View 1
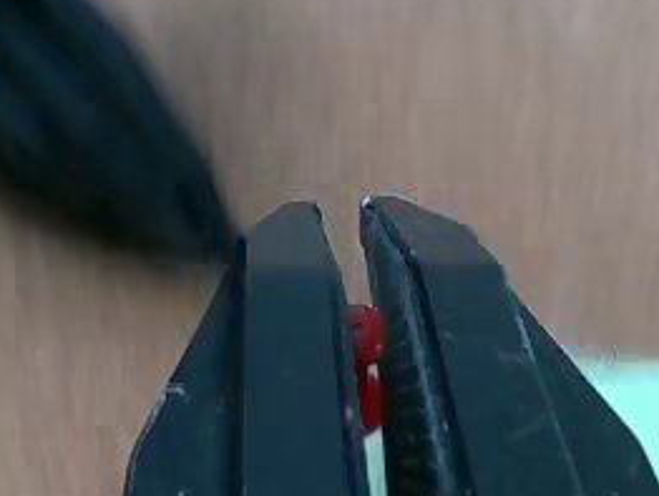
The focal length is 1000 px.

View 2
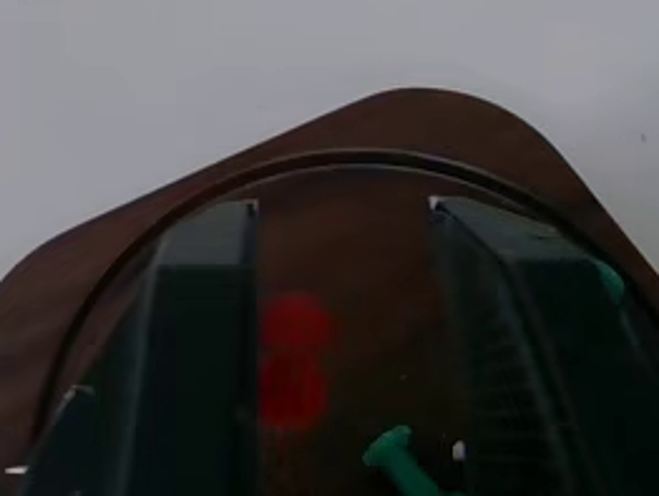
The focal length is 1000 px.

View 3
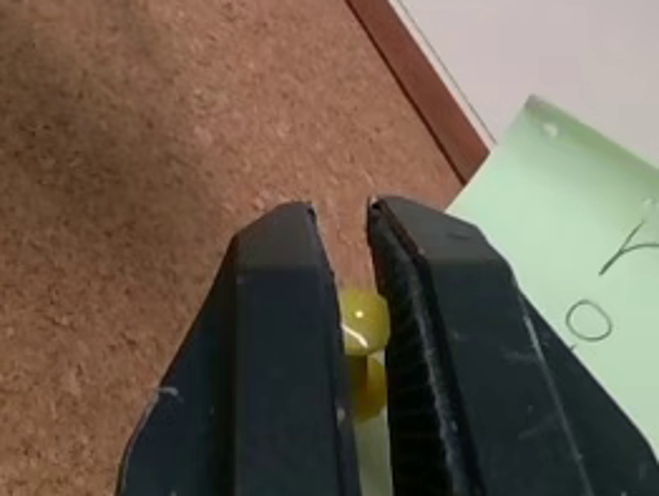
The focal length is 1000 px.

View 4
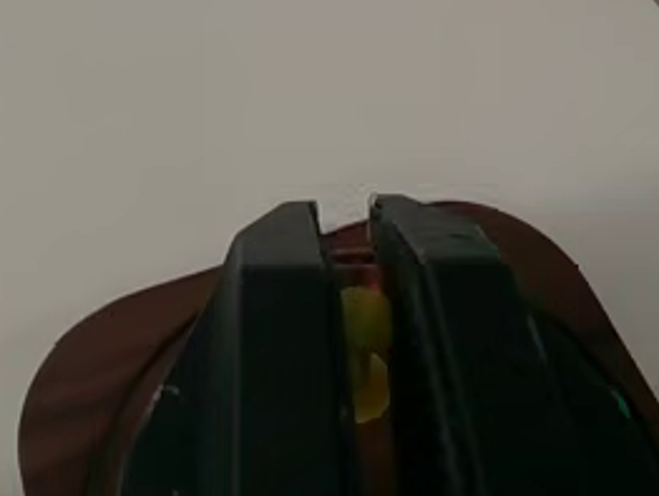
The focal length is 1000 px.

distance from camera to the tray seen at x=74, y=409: 0.154 metres
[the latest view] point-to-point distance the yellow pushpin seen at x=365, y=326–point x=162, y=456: 0.024 metres
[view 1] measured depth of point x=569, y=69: 0.191 metres
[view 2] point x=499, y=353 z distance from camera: 0.077 metres
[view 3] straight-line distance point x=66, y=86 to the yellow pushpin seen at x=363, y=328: 0.181 metres
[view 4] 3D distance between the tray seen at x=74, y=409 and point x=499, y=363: 0.100 metres
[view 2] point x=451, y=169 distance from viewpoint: 0.174 metres
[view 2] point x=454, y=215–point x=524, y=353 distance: 0.025 metres
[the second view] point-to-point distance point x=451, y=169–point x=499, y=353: 0.100 metres
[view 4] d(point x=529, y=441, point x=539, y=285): 0.109 metres
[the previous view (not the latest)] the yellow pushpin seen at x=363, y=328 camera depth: 0.085 metres
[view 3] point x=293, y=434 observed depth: 0.065 metres
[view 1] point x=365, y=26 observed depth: 0.202 metres
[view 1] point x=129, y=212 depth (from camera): 0.155 metres
